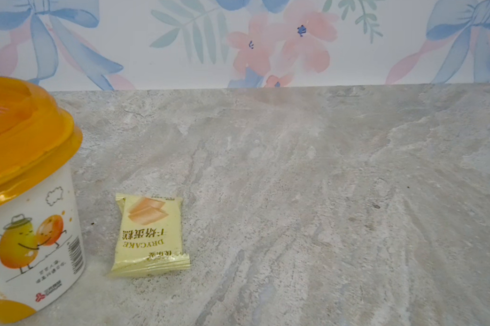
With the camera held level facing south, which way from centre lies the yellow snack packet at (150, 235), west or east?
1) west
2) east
2
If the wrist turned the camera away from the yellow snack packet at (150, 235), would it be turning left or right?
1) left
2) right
2
